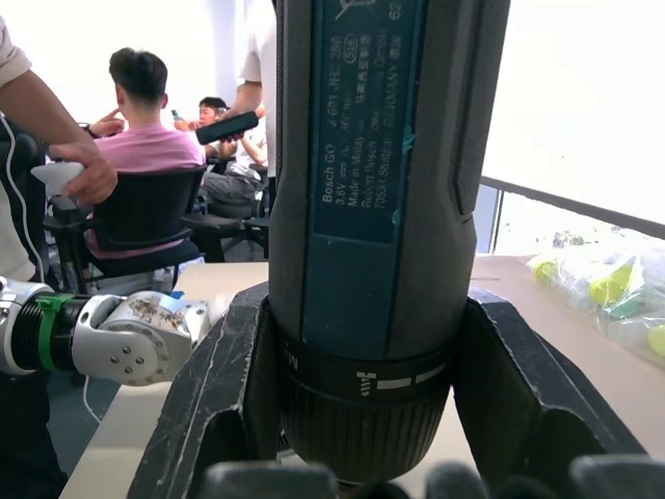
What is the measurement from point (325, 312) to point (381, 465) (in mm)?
37

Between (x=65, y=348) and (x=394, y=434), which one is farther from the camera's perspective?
(x=65, y=348)

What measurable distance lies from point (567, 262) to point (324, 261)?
2.023 feet

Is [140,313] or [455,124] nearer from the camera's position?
[455,124]

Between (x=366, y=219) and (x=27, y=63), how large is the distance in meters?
0.826

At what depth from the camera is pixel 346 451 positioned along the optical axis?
0.080 m

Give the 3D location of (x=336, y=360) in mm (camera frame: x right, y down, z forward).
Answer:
(1, 19, 71)

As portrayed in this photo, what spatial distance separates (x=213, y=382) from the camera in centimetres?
6.1

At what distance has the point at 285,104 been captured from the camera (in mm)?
63

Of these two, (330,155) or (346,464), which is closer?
(330,155)

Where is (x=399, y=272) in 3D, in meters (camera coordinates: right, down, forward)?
(0.010, 0.004, 0.063)

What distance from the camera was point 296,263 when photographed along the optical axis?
68mm

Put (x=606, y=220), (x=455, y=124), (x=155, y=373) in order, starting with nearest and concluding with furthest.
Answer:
(x=455, y=124)
(x=155, y=373)
(x=606, y=220)

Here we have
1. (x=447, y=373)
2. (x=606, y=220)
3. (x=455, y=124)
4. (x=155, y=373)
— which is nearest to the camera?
(x=455, y=124)

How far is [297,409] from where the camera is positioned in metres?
0.081

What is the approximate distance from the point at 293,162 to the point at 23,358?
341 mm

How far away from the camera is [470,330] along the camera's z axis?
7.7 centimetres

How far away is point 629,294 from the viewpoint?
1.627ft

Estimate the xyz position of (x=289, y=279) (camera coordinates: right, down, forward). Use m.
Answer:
(-0.007, 0.005, 0.070)

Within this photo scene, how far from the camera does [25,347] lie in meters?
0.300

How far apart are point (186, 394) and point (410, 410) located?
0.040m

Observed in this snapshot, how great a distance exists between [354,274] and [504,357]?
0.027m

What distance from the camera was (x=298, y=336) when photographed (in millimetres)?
73
